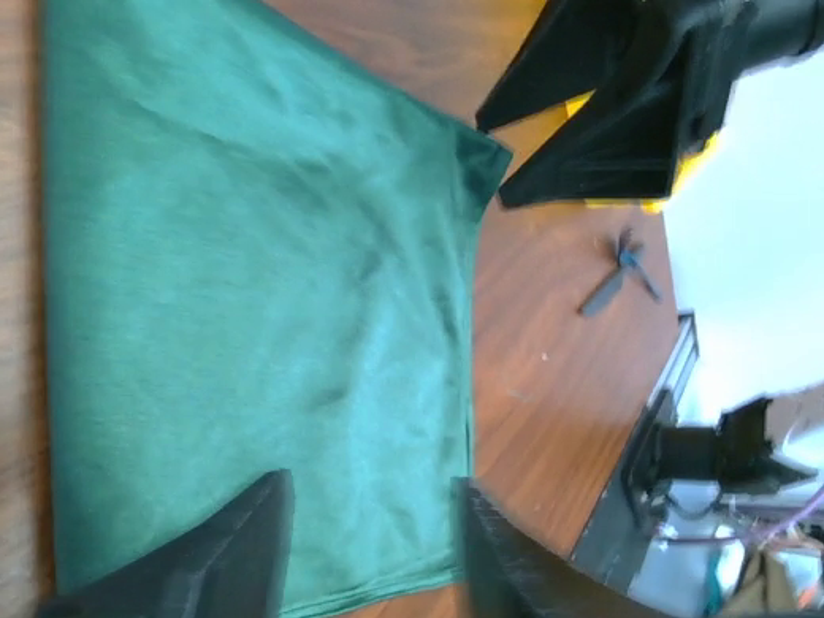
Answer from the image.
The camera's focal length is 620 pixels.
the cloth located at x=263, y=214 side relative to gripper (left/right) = Left.
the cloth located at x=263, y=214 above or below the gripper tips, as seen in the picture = Above.
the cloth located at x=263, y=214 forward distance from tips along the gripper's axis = 13.4 cm.
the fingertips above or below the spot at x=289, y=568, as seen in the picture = Above.
